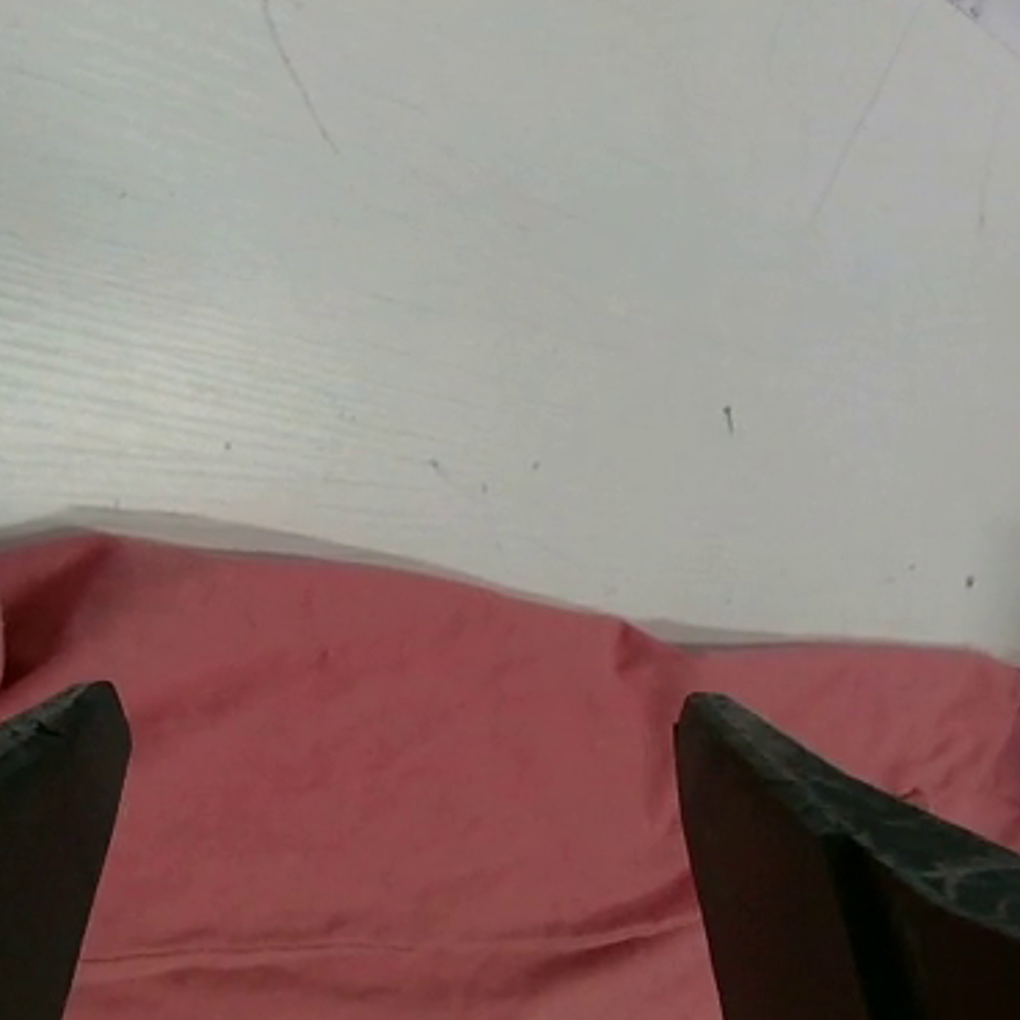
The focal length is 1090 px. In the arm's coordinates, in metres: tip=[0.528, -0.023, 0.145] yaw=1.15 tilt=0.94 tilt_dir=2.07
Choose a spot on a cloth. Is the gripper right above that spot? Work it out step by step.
Cloth: pixel (395, 996)
Going straight down, the gripper lands at: (84, 595)
Offset right in the picture ~ 0.091 m
Offset up in the picture ~ -0.135 m
Picture right, in the arm's axes = (cos(yaw), sin(yaw)) = (cos(1.15), sin(1.15)) = (0.408, 0.913)
Picture up, in the arm's axes = (-sin(yaw), cos(yaw)) = (-0.913, 0.408)
Move = offset right * picture right + offset up * picture up = 0.091 * (0.408, 0.913) + (-0.135) * (-0.913, 0.408) = (0.160, 0.028) m
New position = tip + move = (0.528, -0.023) + (0.160, 0.028) = (0.688, 0.005) m
Distance to move = sqrt(0.160**2 + 0.028**2) = 0.162 m
Lined up (within 0.02 m)? 0.162 >= 0.02, so no
